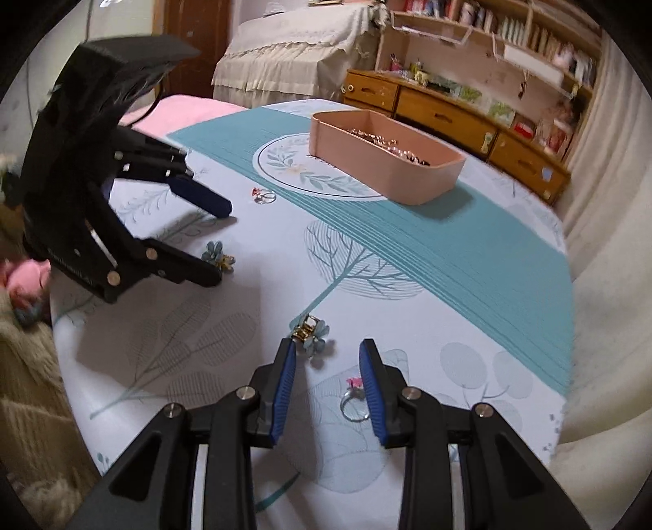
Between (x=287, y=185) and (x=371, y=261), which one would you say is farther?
(x=287, y=185)

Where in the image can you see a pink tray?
(408, 179)

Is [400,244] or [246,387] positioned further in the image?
[400,244]

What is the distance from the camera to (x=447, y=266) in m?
0.187

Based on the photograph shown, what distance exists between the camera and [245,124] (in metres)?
0.369

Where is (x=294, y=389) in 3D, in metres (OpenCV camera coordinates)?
(-0.017, 0.056, 0.118)

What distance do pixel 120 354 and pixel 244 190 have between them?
18.3 cm

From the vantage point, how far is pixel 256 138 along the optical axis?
0.318 meters

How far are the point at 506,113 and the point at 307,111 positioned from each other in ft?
4.365

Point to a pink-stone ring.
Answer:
(355, 402)

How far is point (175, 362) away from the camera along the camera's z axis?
11.7 cm

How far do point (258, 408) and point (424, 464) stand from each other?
0.181 ft

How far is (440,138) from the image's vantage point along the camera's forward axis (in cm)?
91.8

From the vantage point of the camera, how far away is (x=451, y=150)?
260 millimetres

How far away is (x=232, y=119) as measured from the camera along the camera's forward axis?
0.392 m

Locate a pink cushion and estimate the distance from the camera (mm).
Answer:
[179,110], 910 mm

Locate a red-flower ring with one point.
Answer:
(264, 197)

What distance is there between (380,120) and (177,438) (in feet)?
1.348

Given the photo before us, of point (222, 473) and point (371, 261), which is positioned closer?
point (222, 473)

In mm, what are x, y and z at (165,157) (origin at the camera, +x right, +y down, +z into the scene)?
(-129, -98, 150)

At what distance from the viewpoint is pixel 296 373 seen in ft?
0.406

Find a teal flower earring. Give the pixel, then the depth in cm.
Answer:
[218,255], 16.2 cm
